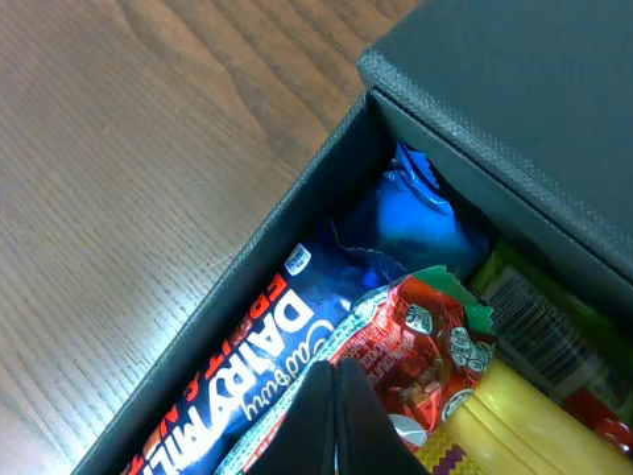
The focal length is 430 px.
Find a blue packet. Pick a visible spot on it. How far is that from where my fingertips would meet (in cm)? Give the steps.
Where the fingertips would meet: at (328, 392), depth ~ 9.5 cm
Blue packet: at (326, 276), depth ~ 11.2 cm
Ahead = object depth - fingertip depth = 11.2 - 9.5 = 1.7 cm
Right of the fingertips ~ -0.1 cm
Down from the fingertips ~ -2.4 cm
Distance = sqrt(ahead**2 + right**2 + down**2) = sqrt(1.7**2 + (-0.1)**2 + (-2.4)**2) = 2.9 cm
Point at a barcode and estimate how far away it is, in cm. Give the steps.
Pixel: (534, 329)
Edge pixels: (488, 290), (577, 370)
Apparent span = sqrt((577 - 488)**2 + (370 - 290)**2) = 120 px
Physical span ~ 3.5 cm
Depth = focal length * physical span / apparent span = 430 * 3.5 / 120 = 12.5 cm
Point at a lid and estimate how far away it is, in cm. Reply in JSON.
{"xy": [590, 94], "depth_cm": 9.0}
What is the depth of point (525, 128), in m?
0.086
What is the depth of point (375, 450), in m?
0.060
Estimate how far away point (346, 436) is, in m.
0.064
